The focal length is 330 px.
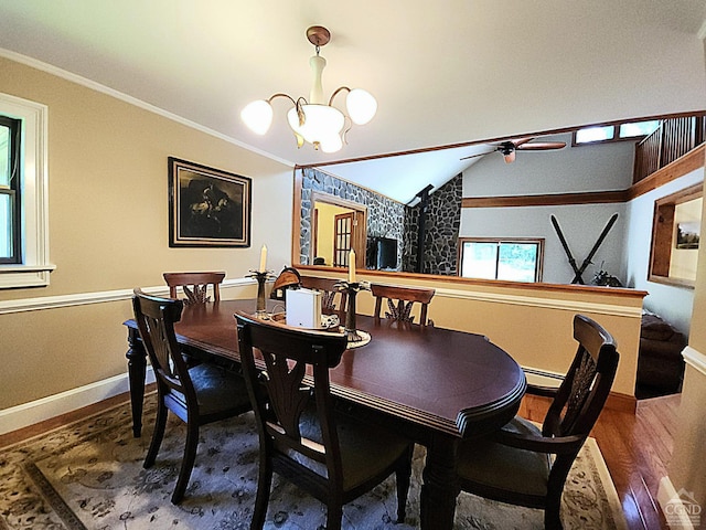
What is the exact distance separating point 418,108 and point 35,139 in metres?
2.55

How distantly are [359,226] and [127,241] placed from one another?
3911mm

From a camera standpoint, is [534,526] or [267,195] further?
[267,195]

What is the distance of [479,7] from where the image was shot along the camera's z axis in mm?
1454

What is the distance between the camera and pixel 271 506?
1.53 m

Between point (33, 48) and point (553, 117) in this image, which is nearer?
point (33, 48)

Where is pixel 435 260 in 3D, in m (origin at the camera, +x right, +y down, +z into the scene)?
(2.10, -0.13, 8.46)

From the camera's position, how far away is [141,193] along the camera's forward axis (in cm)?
265

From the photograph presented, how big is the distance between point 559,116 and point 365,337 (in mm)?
2310

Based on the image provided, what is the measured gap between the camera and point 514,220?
294 inches

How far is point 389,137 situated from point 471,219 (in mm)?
5354

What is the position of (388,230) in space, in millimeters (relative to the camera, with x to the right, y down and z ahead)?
(775, -751, 7160)

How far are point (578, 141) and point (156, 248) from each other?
8051mm

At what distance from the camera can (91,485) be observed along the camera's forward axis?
162 centimetres

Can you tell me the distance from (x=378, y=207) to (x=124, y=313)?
189 inches

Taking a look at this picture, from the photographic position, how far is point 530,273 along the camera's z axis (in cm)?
746

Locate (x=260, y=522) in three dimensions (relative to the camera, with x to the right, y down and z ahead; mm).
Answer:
(-364, 1019, 1312)

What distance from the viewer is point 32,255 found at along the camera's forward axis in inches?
82.3

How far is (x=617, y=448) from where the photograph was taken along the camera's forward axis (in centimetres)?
214

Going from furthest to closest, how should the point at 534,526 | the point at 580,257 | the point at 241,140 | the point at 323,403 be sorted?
the point at 580,257 > the point at 241,140 > the point at 534,526 > the point at 323,403

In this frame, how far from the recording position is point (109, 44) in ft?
5.99

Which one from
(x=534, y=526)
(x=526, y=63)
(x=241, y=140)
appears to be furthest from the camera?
(x=241, y=140)

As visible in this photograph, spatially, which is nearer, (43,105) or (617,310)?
(43,105)
